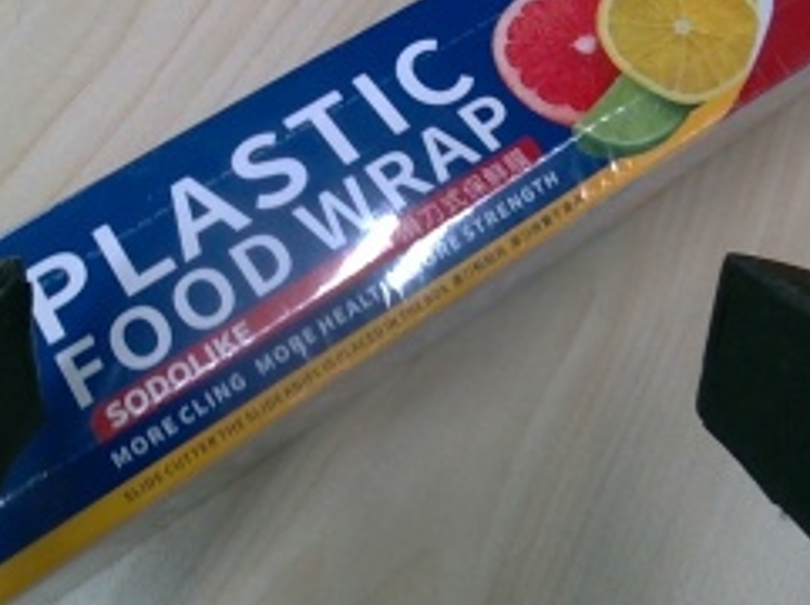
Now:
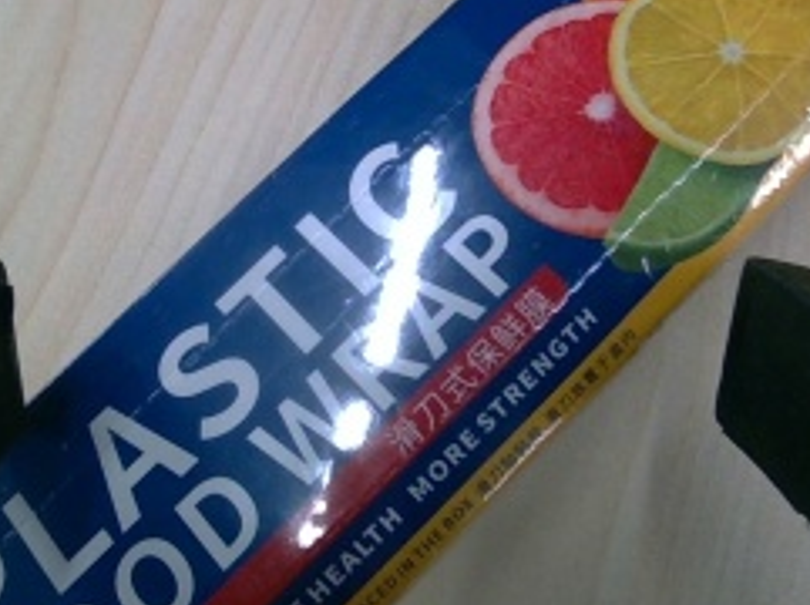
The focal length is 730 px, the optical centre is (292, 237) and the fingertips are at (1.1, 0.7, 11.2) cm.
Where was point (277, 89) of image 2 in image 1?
[328, 29]
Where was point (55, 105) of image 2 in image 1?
[141, 8]
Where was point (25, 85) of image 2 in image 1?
out of view
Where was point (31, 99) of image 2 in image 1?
out of view
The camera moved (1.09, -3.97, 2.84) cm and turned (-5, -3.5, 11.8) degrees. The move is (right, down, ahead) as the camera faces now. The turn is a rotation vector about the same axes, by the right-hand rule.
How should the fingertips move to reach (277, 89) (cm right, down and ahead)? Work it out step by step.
Same point in image 1: (328, 29)
Lens distortion: small
With the camera's turn undone = (328, 29) rotated by (5, 3.5, -11.8) degrees = (323, -50)
Parallax in y = -50 - 89 = -139 px
Pixels from centre = -50 - 237 = -287 px
Depth = (focal length * move down - pixels from centre * move ahead) / parallax = (730 * (-3.97) - (-287) * 2.84) / (-139) = (-2898.1 - (-815.08)) / (-139) = -2083.02 / (-139) = 15.0 cm
Right of the camera = (x - centre x) * depth / focal length = (277 - 292) * 15.0 / 730 = -0.3 cm
Down from the camera = (y - centre y) * depth / focal length = (89 - 237) * 15.0 / 730 = -3.0 cm
Offset = (right, down, depth) - fingertips = (-0.3, -3.0, 15.0) - (1.1, 0.7, 11.2) = (-1.4, -3.7, 3.8) cm
Between the fingers? no
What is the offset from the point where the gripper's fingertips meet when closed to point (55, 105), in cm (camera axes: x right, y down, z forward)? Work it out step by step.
Same point in image 1: (141, 8)
Lens distortion: small
With the camera's turn undone = (141, 8) rotated by (5, 3.5, -11.8) degrees = (132, -28)
Parallax in y = -28 - 105 = -133 px
Pixels from centre = -28 - 237 = -265 px
Depth = (focal length * move down - pixels from centre * move ahead) / parallax = (730 * (-3.97) - (-265) * 2.84) / (-133) = (-2898.1 - (-752.6)) / (-133) = -2145.5 / (-133) = 16.1 cm
Right of the camera = (x - centre x) * depth / focal length = (55 - 292) * 16.1 / 730 = -5.2 cm
Down from the camera = (y - centre y) * depth / focal length = (105 - 237) * 16.1 / 730 = -2.9 cm
Offset = (right, down, depth) - fingertips = (-5.2, -2.9, 16.1) - (1.1, 0.7, 11.2) = (-6.3, -3.6, 4.9) cm
Between the fingers? no
